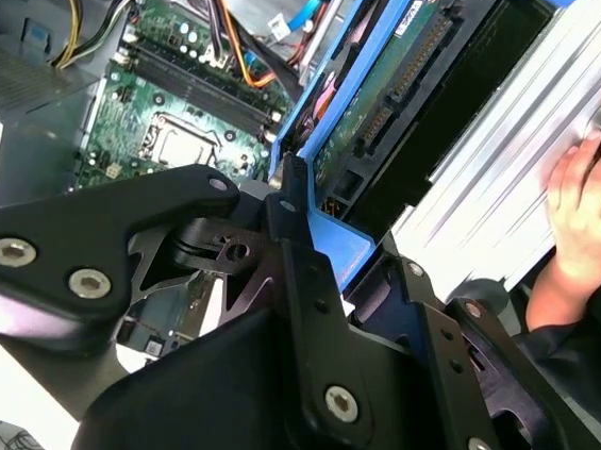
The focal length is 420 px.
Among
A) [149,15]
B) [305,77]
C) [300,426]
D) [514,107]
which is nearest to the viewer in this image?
[300,426]

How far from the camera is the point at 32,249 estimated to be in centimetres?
6.7

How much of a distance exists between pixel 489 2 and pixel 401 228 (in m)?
0.39

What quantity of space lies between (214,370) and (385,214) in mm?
83

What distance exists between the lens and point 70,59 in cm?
37.6

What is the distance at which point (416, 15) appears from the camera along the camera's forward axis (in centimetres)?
12.1

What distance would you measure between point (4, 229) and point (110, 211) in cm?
1.9

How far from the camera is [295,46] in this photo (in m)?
0.34

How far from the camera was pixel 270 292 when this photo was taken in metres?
0.09

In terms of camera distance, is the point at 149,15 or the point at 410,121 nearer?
the point at 410,121

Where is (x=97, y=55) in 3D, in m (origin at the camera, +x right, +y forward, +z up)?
(-0.191, 0.393, 0.159)

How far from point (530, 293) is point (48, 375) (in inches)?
26.47

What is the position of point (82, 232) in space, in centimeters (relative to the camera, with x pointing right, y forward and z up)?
(-3.9, 7.5, -0.1)

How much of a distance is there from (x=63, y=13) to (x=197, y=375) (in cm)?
42.5

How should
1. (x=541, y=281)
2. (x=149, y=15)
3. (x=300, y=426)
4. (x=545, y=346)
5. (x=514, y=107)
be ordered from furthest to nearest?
(x=545, y=346), (x=541, y=281), (x=514, y=107), (x=149, y=15), (x=300, y=426)

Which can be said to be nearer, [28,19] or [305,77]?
[305,77]

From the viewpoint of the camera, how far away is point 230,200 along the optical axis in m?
0.11

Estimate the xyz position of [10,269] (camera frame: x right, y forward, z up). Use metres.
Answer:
(-0.043, 0.062, -0.007)

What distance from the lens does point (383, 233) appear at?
0.14 metres

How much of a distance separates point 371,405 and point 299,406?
0.73 inches

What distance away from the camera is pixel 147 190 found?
0.306 ft

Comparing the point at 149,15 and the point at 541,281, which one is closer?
the point at 149,15

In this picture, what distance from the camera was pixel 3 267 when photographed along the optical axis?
62 millimetres
